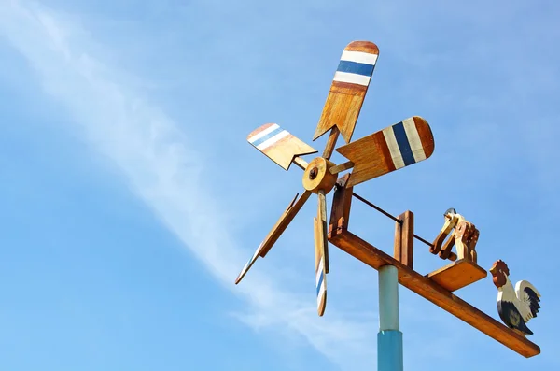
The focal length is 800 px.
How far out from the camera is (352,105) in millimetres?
8148

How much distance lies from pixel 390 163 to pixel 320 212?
2.73 feet

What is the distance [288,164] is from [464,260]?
2079mm

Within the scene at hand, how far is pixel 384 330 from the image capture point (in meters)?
7.65

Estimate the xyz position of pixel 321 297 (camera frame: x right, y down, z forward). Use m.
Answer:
(0.35, 0.96, 6.79)

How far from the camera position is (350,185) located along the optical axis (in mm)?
7793

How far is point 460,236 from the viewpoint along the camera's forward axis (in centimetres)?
860

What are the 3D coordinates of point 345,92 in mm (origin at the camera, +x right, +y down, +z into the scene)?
(687, -965, 8305)

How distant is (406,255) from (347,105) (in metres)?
1.70

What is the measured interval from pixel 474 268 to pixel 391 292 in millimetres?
1084

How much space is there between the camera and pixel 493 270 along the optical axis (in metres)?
9.34

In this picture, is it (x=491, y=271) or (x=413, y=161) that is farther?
(x=491, y=271)

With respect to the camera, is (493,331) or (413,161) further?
(493,331)

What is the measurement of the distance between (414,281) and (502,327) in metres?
1.40

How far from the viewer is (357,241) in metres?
7.73

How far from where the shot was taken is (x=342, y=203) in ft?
25.5

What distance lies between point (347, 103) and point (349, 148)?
90 centimetres

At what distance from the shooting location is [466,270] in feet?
27.3

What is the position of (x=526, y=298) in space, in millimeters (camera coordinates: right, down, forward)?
(3002, 1373, 9672)

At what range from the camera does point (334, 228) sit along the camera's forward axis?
767 centimetres
